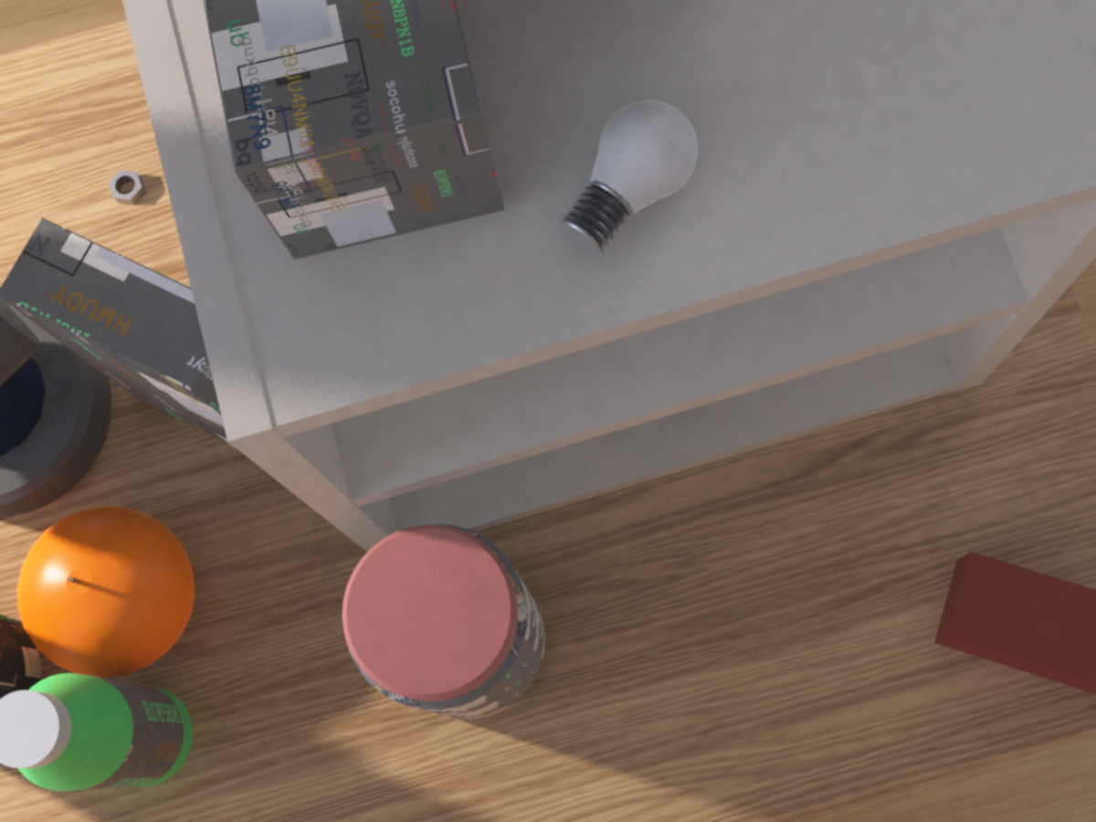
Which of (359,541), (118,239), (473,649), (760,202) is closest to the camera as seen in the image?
(760,202)

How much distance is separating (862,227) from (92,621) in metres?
0.396

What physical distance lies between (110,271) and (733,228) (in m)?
0.262

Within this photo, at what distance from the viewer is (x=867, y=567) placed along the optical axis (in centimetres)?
72.4

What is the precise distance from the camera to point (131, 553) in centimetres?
67.8

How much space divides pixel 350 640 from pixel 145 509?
0.703 feet

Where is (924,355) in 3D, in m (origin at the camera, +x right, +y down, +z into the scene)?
(0.187, -0.027, 0.732)

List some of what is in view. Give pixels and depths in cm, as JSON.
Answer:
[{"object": "nut", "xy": [123, 179], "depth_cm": 79.1}, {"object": "bottle", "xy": [94, 733], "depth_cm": 60.9}]

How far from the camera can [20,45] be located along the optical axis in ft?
5.515

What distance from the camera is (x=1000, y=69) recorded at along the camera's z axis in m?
0.481

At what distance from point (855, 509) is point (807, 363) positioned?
156mm

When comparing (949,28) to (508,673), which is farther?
(508,673)

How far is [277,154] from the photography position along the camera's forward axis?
40.8cm

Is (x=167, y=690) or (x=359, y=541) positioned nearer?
(x=359, y=541)

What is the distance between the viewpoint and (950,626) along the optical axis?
685mm

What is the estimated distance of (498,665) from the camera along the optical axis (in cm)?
58.4

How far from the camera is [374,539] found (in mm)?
683

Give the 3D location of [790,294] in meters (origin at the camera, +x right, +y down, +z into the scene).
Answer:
(0.100, -0.048, 0.606)
